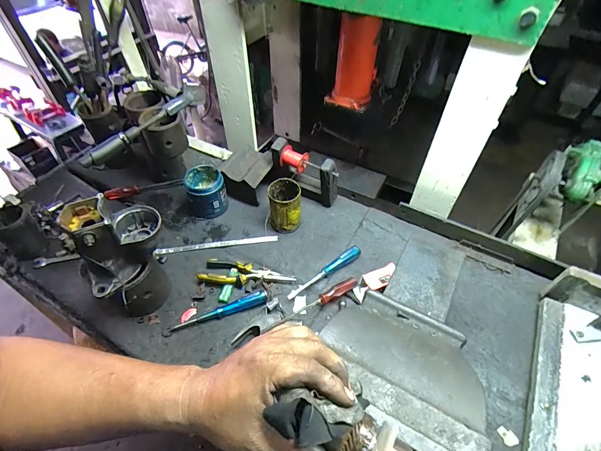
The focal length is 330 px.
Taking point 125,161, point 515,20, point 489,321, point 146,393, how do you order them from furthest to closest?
1. point 125,161
2. point 489,321
3. point 515,20
4. point 146,393

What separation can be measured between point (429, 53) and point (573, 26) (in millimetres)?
1799

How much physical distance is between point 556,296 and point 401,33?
66.6 cm

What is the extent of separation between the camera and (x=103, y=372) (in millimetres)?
334

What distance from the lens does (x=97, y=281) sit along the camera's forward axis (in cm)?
57.6

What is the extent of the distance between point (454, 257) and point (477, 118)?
12.46 inches

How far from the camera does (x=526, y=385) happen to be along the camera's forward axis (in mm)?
591

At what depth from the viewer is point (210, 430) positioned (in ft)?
0.94

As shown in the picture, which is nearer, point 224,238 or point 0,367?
point 0,367

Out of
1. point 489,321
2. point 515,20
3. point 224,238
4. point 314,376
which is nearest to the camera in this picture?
point 314,376

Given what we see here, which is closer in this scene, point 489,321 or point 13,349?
point 13,349

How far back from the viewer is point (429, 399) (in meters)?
0.34

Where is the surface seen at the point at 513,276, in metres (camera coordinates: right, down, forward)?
(0.474, 0.113, 0.737)

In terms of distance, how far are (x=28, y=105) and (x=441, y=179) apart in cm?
244.3

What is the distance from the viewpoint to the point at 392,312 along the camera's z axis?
485mm

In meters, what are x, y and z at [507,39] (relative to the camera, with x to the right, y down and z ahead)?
(0.355, -0.319, 0.567)

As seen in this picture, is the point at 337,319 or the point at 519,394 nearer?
the point at 337,319

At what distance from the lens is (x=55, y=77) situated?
6.878 feet

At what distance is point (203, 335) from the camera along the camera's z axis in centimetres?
66.7

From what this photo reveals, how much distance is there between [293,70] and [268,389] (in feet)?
3.60

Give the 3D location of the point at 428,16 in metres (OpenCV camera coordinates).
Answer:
(0.235, -0.383, 0.607)

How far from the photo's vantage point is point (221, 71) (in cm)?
95.7

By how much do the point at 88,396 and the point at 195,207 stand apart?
544mm
